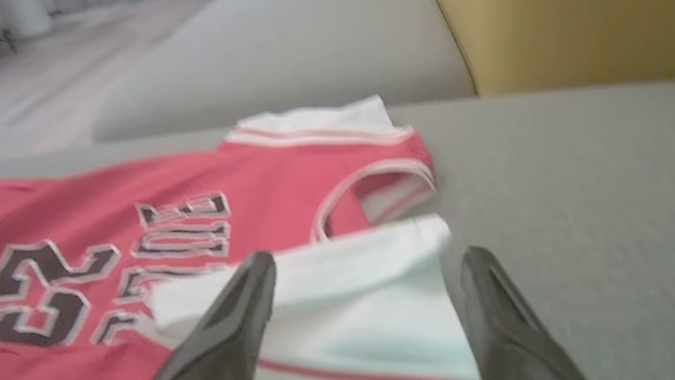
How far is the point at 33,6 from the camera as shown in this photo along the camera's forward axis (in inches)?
123.76

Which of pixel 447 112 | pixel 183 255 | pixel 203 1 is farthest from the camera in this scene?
pixel 203 1

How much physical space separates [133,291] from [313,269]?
0.389 feet

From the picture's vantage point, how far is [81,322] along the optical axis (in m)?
0.256

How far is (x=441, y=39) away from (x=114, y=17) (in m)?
3.264

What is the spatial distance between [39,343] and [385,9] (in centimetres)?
76.3

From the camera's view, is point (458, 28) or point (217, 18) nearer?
point (458, 28)

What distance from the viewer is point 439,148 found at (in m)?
0.354

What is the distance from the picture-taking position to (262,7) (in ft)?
3.215

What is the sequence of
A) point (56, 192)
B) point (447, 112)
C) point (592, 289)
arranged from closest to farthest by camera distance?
point (592, 289)
point (56, 192)
point (447, 112)

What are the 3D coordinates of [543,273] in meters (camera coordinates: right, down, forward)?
(0.108, 0.044, 0.234)

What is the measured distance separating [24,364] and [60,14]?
440.2 centimetres

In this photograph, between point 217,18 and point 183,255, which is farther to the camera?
point 217,18

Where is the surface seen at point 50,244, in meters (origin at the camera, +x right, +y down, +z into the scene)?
(-0.189, 0.036, 0.310)

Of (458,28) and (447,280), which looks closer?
(447,280)

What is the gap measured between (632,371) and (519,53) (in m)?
0.440

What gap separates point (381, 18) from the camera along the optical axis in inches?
31.74

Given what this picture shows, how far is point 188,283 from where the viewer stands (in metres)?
0.210

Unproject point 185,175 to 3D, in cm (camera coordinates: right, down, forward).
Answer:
(-11.1, -1.0, 34.7)

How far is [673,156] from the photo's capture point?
305mm

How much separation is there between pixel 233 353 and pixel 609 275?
0.214 metres

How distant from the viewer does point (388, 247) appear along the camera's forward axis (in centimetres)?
21.5

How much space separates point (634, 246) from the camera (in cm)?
24.0
